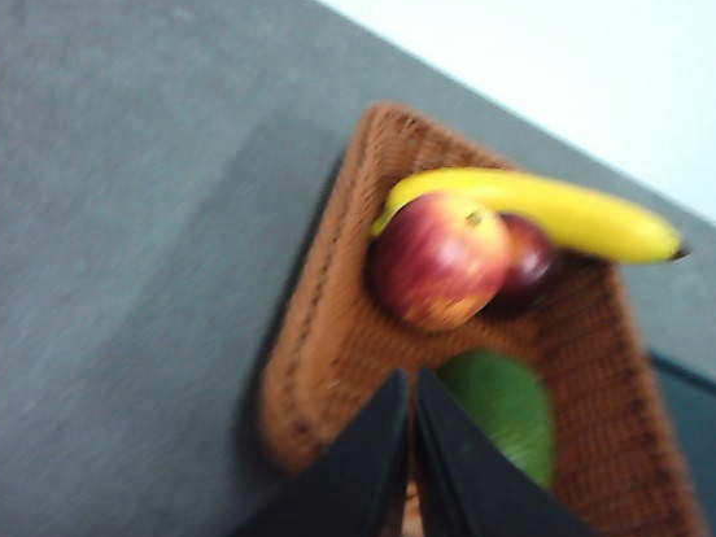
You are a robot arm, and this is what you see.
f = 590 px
Tell me the distance between the camera and the brown wicker basket @ [308, 362]. I need it in m. Estimated at 0.208 metres.
Tell me the distance between the camera and the avocado @ [505, 411]. I need it in m. Estimated at 0.244 metres.
The brown wicker basket @ [308, 362] is on the left or the right of the end effector? Left, as far as I can tell.
Where does the avocado @ [505, 411] sit laterally compared with the fingertips in m? Just about 0.038 metres to the right.
Along the gripper frame's vertical axis, how far is the avocado @ [505, 411] from where the gripper points in m? The avocado @ [505, 411] is 0.080 metres down.
